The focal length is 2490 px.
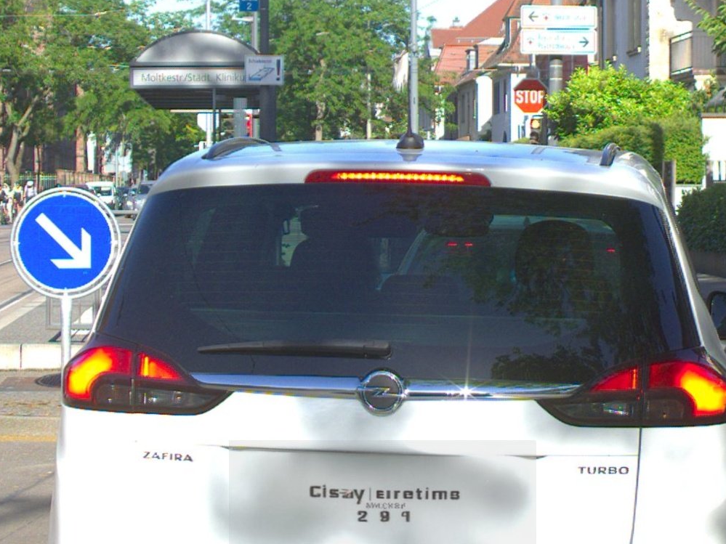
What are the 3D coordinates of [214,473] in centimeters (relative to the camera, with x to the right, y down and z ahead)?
(-35, 48, 591)

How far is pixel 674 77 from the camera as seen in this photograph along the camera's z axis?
5945cm

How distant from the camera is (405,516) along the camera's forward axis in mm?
5923

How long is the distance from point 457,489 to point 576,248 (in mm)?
636

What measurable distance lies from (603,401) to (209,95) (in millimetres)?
29897

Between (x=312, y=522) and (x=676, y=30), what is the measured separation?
61674 millimetres

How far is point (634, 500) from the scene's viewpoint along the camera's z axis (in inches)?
230

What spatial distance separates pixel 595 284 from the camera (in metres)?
5.93

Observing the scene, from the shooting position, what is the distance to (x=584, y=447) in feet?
18.9

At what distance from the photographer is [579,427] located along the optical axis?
19.1ft

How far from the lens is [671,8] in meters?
66.8

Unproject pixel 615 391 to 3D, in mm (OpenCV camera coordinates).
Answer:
(590, 279, 5829)

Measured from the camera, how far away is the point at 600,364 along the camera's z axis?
573cm

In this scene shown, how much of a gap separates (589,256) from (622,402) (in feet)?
1.17

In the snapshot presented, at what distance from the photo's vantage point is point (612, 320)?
5.99 metres

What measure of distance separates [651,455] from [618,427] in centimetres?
15

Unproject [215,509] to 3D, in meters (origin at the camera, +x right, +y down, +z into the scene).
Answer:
(-0.35, 0.56, 5.92)
